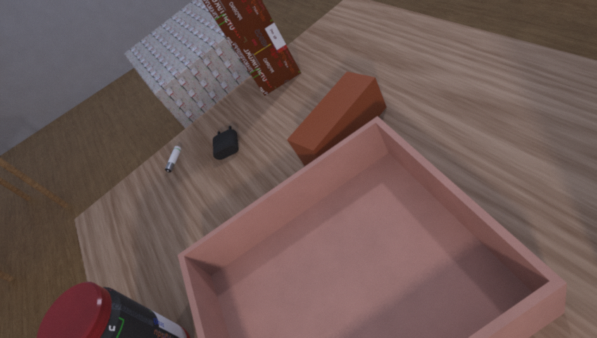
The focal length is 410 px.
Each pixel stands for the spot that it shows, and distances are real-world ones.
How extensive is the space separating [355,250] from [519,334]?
0.503 ft

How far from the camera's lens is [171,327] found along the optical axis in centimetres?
38.8

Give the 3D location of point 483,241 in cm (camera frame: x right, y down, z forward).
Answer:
(15.3, 6.0, 33.8)

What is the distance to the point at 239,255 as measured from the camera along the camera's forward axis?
45.0 cm

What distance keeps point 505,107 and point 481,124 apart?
3.2cm

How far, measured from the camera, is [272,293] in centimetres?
40.3

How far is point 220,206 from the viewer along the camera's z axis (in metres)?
0.52

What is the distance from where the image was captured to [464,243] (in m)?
0.35

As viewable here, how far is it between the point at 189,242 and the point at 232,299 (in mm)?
115

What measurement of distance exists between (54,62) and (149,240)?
2.47 m

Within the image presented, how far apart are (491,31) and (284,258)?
4.503 ft

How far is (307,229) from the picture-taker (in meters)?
0.43

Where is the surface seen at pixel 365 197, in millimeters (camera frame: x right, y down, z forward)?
(69, 30, 427)

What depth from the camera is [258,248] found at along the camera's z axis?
44.6 cm

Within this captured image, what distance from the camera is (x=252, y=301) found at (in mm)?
407

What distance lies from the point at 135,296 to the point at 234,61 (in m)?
1.17

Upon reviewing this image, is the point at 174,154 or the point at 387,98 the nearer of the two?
the point at 387,98

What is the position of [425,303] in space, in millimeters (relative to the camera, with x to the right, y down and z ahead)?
(104, 110, 335)

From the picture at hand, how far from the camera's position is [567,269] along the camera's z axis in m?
0.31

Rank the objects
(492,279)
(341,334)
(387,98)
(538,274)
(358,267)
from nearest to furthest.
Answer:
(538,274)
(492,279)
(341,334)
(358,267)
(387,98)

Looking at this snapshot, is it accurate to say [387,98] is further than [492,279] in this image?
Yes

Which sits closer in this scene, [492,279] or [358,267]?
[492,279]

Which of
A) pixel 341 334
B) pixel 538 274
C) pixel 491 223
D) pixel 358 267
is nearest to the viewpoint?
pixel 538 274
